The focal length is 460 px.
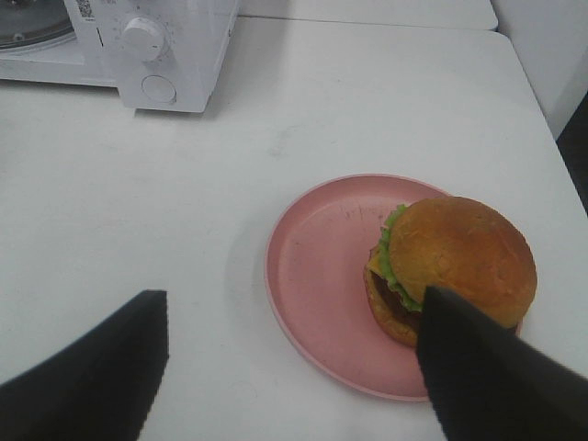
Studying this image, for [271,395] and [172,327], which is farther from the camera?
[172,327]

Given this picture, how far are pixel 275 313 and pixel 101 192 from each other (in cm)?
22.9

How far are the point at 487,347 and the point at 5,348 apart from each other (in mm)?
387

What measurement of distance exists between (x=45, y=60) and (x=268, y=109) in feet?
0.824

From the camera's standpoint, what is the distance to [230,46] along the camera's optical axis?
0.631 metres

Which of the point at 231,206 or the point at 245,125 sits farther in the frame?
the point at 245,125

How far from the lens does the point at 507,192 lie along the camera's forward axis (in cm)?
47.9

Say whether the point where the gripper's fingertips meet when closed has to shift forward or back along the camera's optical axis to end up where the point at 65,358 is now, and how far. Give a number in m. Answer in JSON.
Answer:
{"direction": "back", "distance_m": 0.038}

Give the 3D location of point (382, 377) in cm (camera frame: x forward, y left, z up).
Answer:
(34.6, -6.7, -13.1)

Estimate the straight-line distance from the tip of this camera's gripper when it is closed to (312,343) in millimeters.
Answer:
252

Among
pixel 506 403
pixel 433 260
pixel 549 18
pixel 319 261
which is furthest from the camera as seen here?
pixel 549 18

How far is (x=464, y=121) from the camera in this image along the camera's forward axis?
54.9 centimetres

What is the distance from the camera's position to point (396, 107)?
561mm

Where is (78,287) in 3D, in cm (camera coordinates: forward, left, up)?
(39.5, 18.4, -7.2)

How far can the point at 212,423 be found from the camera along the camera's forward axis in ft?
1.081

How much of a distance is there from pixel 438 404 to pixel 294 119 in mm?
456

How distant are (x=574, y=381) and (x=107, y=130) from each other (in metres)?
0.523

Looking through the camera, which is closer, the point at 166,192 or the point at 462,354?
the point at 462,354

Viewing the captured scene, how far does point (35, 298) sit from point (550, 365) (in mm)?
406

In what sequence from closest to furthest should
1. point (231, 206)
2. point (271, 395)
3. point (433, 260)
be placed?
1. point (433, 260)
2. point (271, 395)
3. point (231, 206)

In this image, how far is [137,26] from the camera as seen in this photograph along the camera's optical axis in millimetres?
426

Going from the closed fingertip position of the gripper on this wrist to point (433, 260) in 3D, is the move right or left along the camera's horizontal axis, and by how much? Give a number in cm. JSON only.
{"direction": "right", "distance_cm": 9.4}

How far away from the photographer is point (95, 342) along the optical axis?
0.289 ft

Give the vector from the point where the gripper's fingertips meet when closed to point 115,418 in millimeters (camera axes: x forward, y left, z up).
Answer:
(-34, 34, -9)

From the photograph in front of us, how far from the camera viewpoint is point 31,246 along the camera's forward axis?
0.420 m

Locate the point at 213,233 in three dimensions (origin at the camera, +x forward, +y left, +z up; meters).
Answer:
(0.433, 0.076, -0.029)

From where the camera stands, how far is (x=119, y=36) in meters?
0.451
